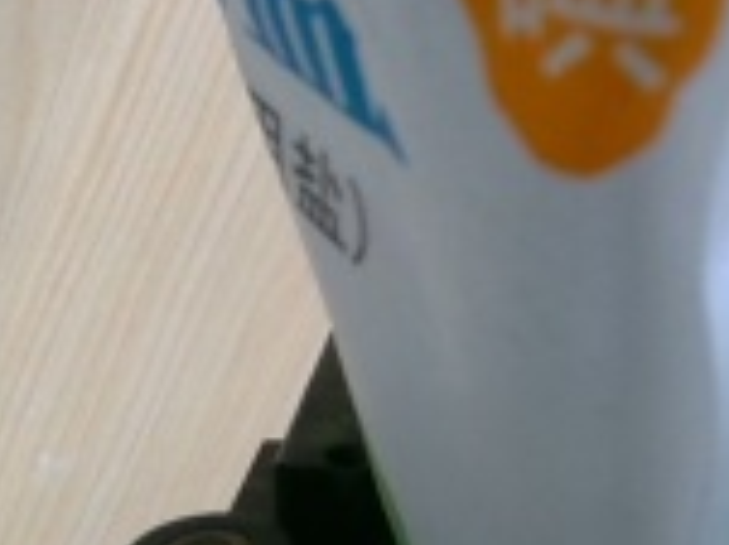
Seen from the camera, which is farther off, the spot at pixel (113, 7) or the white bag at (620, 224)? the spot at pixel (113, 7)
Seen from the camera, which is farther off, the spot at pixel (422, 518) or the spot at pixel (267, 204)? the spot at pixel (267, 204)
Tell me how far into the scene the spot at pixel (620, 499) sits, measured from the camera. (in millimeters) 60mm
how far is it the spot at pixel (393, 296) to the white bag at (620, 224)
(in millimeters) 16mm
how about the spot at pixel (601, 513), is it farther than 30mm from the camera
(Y/N) Y
